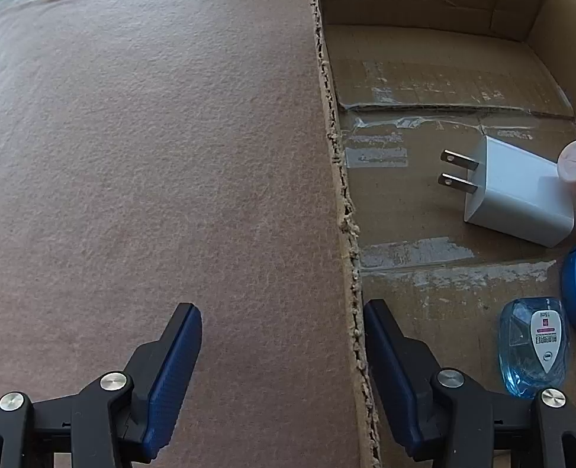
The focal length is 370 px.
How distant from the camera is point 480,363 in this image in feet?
0.383

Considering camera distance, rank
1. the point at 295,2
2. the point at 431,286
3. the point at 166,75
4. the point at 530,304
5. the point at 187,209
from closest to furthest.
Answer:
the point at 530,304 → the point at 431,286 → the point at 187,209 → the point at 166,75 → the point at 295,2

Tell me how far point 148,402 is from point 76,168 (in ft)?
0.464

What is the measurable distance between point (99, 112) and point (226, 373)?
158mm

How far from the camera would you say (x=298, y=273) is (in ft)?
0.460

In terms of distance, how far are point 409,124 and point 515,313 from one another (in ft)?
0.330

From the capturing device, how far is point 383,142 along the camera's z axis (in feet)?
0.528

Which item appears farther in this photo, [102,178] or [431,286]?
[102,178]

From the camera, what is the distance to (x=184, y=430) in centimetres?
11.4

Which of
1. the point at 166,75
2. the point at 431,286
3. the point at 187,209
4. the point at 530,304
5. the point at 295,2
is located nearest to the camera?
the point at 530,304

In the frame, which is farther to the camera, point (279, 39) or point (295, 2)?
point (295, 2)

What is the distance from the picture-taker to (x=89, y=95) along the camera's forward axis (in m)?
0.189

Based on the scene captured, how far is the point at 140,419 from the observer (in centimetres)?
6.9

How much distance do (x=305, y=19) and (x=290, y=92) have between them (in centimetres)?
7.5

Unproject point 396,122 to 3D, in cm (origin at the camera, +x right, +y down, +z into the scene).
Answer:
(5.3, -5.3, 16.6)

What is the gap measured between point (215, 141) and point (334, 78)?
7.0cm

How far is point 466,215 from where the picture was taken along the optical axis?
14.0cm

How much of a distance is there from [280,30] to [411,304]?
7.16 inches

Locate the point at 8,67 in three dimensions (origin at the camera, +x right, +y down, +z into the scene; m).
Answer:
(-0.233, -0.136, 0.214)

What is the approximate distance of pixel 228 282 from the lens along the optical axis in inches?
5.48

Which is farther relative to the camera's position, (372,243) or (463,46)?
(463,46)

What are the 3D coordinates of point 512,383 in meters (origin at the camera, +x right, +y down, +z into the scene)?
(0.078, 0.053, 0.102)

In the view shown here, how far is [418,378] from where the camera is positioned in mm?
79
